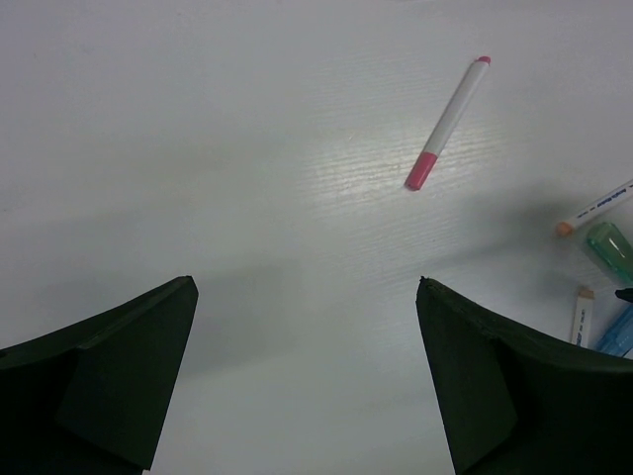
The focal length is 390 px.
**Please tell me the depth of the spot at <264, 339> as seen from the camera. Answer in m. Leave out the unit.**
0.311

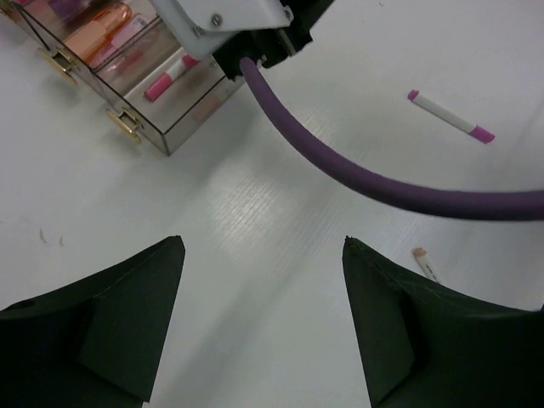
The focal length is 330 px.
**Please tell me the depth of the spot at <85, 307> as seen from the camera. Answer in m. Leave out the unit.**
0.075

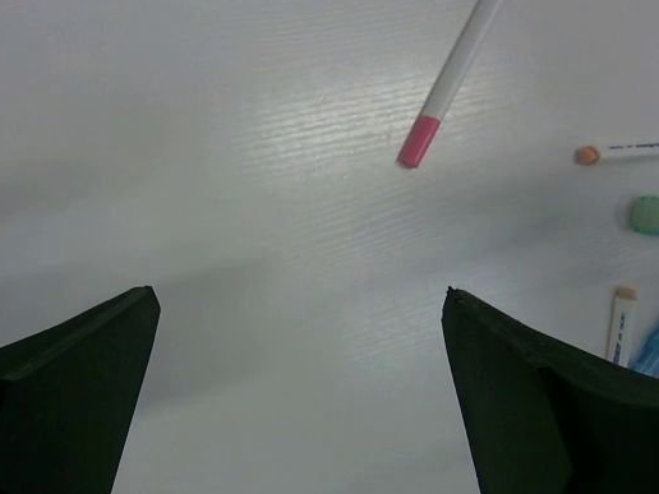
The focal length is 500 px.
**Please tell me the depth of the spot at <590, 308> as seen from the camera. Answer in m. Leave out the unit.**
0.360

